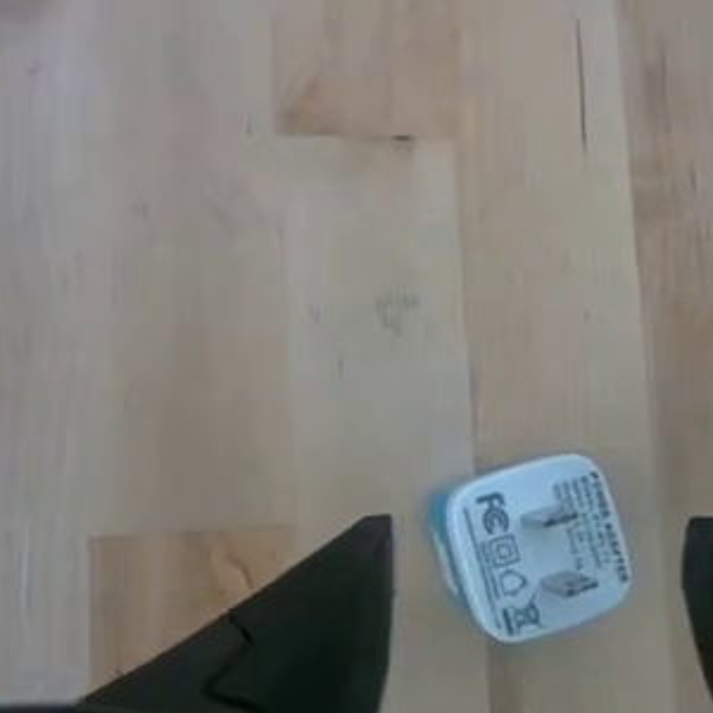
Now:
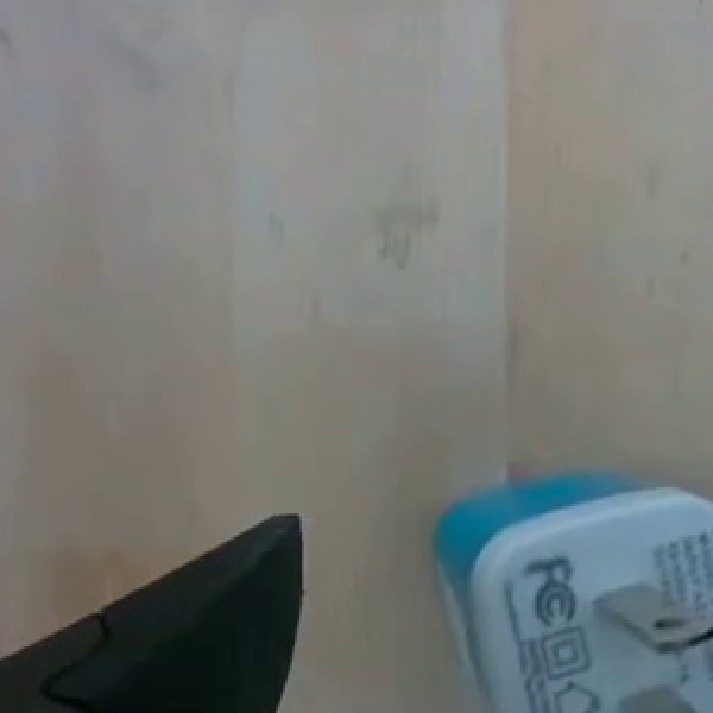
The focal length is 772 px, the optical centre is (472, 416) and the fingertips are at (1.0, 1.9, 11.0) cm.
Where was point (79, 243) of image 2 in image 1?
[190, 333]
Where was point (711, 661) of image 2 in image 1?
[596, 555]
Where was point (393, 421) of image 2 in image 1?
[394, 432]
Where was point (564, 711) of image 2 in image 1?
[505, 587]
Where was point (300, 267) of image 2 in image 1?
[330, 338]
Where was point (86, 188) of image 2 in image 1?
[193, 299]
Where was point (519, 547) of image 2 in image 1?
[471, 490]
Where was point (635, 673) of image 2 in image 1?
[548, 562]
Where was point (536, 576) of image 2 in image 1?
[482, 504]
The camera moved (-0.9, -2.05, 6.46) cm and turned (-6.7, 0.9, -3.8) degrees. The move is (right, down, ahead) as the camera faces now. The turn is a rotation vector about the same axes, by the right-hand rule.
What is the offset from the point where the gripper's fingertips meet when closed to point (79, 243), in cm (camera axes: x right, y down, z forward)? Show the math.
In image 1: (190, 333)
Lens distortion: small
With the camera's turn undone = (190, 333) rotated by (6.7, -0.9, 3.8) degrees = (179, 220)
Disparity in x = 179 - 79 = 100 px
Pixels from centre = 179 - 472 = -293 px
Depth = (focal length · move right - pixels from centre · move ahead) / disparity = (772 · (-0.9) - (-293) · 6.46) / 100 = (-694.8 - (-1892.78)) / 100 = 1197.98 / 100 = 12.0 cm
Right of the camera = (x - centre x) · depth / focal length = (79 - 472) · 12.0 / 772 = -6.1 cm
Down from the camera = (y - centre y) · depth / focal length = (243 - 416) · 12.0 / 772 = -2.7 cm
Offset = (right, down, depth) - fingertips = (-6.1, -2.7, 12.0) - (1.0, 1.9, 11.0) = (-7.1, -4.6, 1.0) cm
Between the fingers? no
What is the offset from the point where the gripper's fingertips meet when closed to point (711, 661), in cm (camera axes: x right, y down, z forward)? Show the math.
In image 1: (596, 555)
Lens distortion: small
With the camera's turn undone = (596, 555) rotated by (6.7, -0.9, 3.8) degrees = (576, 470)
Disparity in y = 470 - 661 = -191 px
Pixels from centre = 470 - 416 = 54 px
Depth = (focal length · move down - pixels from centre · move ahead) / disparity = (772 · (-2.05) - 54 · 6.46) / (-191) = (-1582.6 - 348.84) / (-191) = -1931.44 / (-191) = 10.1 cm
Right of the camera = (x - centre x) · depth / focal length = (711 - 472) · 10.1 / 772 = 3.1 cm
Down from the camera = (y - centre y) · depth / focal length = (661 - 416) · 10.1 / 772 = 3.2 cm
Offset = (right, down, depth) - fingertips = (3.1, 3.2, 10.1) - (1.0, 1.9, 11.0) = (2.1, 1.3, -0.9) cm
Between the fingers? maybe
